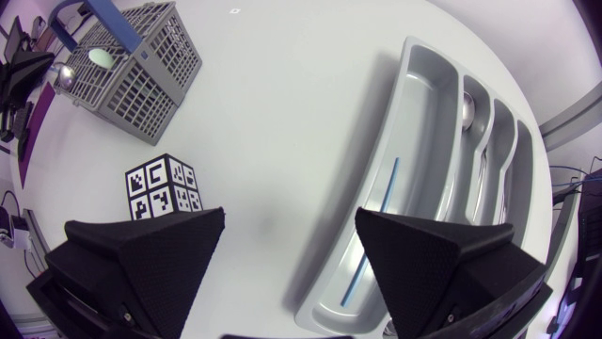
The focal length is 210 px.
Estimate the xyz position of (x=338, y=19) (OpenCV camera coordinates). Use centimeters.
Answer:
(7.7, -23.5, 30.0)

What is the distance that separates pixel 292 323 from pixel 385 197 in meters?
0.176

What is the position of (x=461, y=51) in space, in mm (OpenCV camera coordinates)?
(340, -216, 288)

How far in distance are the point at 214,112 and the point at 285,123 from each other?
92 mm

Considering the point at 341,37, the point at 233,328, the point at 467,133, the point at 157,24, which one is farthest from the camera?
the point at 341,37

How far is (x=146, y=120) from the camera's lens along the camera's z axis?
208 millimetres

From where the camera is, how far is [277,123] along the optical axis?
9.75 inches

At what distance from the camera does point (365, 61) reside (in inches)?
10.72

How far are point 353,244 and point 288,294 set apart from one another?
0.088 metres

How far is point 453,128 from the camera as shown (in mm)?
188

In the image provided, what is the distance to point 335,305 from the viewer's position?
0.187 meters

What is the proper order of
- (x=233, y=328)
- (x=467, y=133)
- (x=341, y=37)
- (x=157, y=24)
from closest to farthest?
(x=157, y=24), (x=233, y=328), (x=467, y=133), (x=341, y=37)

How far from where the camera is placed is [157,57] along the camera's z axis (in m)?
0.180

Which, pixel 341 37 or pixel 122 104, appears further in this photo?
pixel 341 37

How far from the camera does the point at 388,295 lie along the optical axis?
6.6 centimetres

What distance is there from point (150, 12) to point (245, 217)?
0.869 ft

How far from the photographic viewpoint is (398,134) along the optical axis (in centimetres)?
23.9

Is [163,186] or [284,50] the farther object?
[284,50]

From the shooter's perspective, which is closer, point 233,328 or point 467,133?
point 233,328

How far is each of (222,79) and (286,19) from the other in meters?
0.154

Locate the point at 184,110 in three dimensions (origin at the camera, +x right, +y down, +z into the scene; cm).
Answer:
(-14.5, -6.5, 25.8)

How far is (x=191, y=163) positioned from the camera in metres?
0.237

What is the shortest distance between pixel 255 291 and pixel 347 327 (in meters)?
0.106
